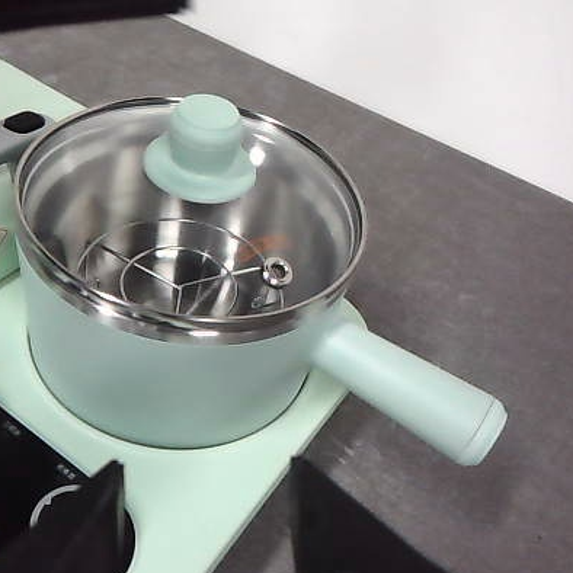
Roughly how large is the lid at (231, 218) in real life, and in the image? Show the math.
True size ~ 15.3 cm
Opposite edges: (21, 218), (362, 218)
Size in pixels = 362 - 21 = 341 px
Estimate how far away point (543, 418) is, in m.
0.429
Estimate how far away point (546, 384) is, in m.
0.450
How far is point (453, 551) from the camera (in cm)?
35.7
